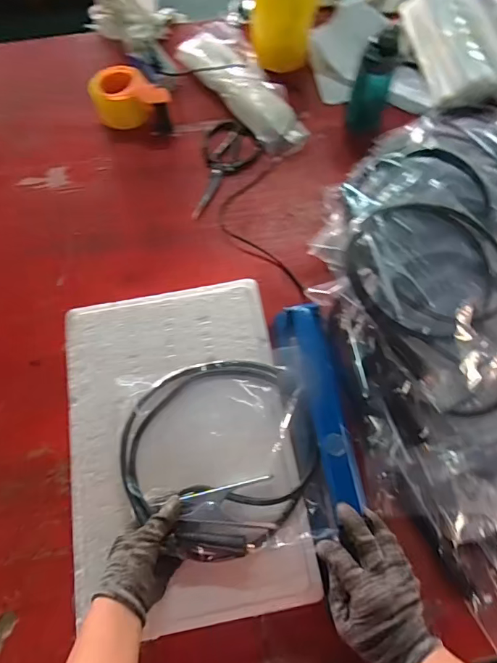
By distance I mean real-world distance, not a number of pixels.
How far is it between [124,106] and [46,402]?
53.6 centimetres

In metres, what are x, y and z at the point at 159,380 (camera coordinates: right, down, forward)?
(-0.119, 0.065, 0.585)

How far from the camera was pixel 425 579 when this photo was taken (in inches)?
21.53

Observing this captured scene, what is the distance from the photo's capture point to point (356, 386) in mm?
587

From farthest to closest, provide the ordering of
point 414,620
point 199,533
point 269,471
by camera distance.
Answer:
point 269,471, point 199,533, point 414,620

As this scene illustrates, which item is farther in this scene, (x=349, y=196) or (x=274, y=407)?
(x=349, y=196)

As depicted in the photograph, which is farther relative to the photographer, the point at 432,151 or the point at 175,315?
the point at 432,151

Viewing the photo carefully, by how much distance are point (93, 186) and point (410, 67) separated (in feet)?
2.23

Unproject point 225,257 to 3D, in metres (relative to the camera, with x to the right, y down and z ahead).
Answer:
(-0.039, -0.128, 0.751)

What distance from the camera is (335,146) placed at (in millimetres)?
800

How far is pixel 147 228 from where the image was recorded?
75.6 cm

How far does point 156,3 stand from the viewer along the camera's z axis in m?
0.92

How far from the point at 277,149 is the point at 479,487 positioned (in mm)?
634

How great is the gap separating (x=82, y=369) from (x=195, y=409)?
0.17 m

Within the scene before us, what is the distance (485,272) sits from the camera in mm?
635

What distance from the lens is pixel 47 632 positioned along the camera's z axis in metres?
0.55

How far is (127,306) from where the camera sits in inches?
25.01

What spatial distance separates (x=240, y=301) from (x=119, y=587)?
0.38 m

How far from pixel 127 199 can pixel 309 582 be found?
0.65 meters

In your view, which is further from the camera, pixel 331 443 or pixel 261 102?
pixel 261 102

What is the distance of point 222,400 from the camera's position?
575 mm

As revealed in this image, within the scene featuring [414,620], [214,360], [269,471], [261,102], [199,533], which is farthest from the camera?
[261,102]

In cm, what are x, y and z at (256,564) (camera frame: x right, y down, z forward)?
(1.0, 27.4, 51.3)
